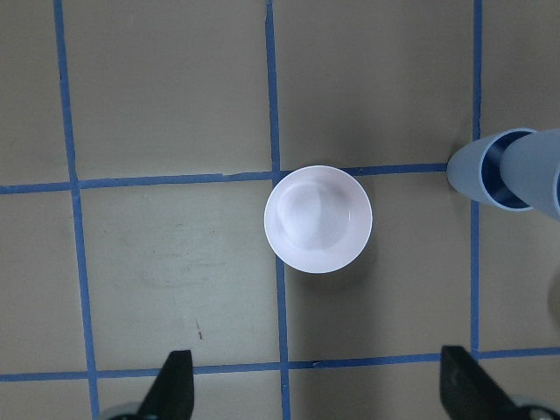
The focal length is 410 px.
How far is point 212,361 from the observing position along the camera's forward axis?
505 mm

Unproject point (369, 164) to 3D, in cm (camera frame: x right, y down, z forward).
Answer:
(10.4, -5.6, 48.3)

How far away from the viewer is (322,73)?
47.1cm

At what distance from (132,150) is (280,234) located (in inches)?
7.90

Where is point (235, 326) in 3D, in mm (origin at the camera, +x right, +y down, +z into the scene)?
(-57, 142, 501)

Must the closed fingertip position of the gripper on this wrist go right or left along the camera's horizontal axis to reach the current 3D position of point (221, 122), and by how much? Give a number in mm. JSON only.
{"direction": "left", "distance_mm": 83}

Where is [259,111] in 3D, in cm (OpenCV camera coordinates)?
(-2.7, -11.7, 47.5)

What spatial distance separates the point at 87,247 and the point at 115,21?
0.869ft

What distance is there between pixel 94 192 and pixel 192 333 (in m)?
0.208

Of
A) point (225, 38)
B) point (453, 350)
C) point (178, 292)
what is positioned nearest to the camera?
point (453, 350)

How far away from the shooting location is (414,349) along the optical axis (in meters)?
0.506

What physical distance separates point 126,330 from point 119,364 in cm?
4.5

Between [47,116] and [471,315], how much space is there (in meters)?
0.562

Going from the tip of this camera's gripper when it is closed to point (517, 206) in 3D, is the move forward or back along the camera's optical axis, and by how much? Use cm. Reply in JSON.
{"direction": "forward", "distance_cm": 23.4}

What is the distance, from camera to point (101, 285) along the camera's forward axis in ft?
1.619

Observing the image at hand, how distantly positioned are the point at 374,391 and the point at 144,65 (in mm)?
484

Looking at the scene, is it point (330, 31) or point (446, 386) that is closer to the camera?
point (446, 386)

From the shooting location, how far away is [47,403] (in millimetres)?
508

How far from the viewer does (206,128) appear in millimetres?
476

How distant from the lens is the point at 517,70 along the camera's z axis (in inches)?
18.66

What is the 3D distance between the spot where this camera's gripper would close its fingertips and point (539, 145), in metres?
0.298

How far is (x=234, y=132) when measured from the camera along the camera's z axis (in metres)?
0.477

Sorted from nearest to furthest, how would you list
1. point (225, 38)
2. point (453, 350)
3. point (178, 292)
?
point (453, 350)
point (225, 38)
point (178, 292)

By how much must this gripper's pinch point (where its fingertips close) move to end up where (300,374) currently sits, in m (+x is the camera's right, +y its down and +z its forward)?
(0.010, 0.147, 0.348)

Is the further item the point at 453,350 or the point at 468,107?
the point at 468,107

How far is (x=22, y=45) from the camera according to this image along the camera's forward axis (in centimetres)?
46.3

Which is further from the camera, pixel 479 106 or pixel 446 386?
pixel 479 106
